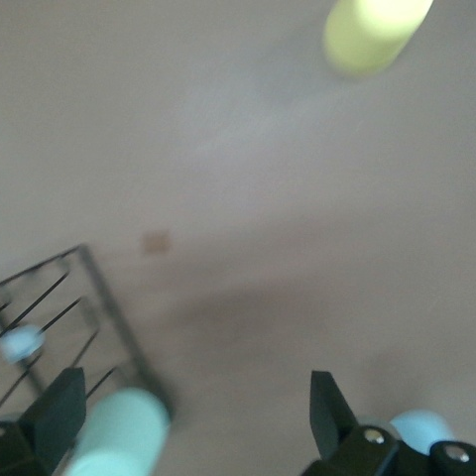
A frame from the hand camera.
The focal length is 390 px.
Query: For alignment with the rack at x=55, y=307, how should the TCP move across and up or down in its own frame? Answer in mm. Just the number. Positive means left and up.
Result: 180, -48
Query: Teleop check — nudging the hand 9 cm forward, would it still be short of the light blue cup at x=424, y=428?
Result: Yes.
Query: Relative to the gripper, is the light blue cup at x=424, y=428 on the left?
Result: No.
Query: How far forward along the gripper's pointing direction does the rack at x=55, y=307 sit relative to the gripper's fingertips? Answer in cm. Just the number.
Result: 26.4
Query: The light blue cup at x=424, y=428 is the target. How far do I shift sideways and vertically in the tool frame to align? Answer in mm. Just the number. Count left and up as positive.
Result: -219, -164
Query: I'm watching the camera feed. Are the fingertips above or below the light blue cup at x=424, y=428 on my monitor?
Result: Above.
